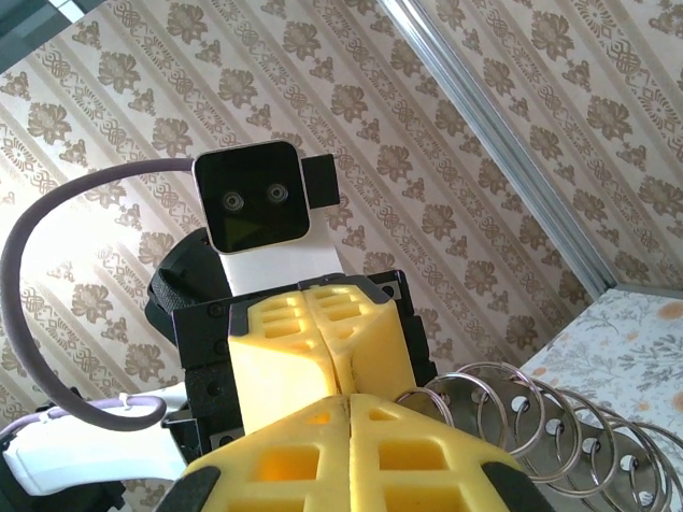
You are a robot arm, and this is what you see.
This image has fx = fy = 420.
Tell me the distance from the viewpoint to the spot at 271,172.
That's 17.0 cm.
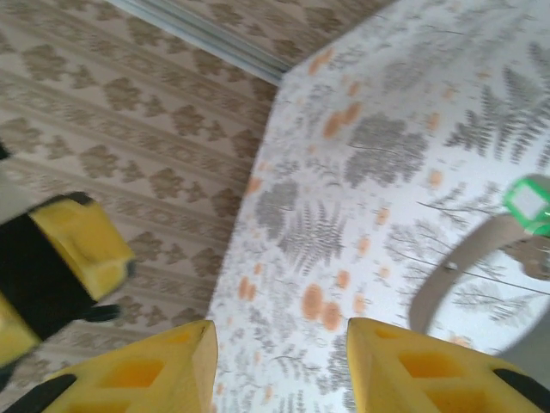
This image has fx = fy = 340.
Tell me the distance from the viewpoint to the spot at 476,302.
That's 22.0 cm.
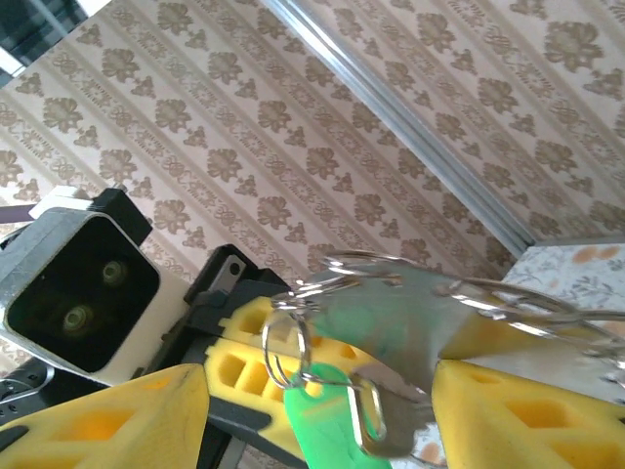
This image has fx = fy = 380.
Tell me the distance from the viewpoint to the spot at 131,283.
That's 13.6 cm.
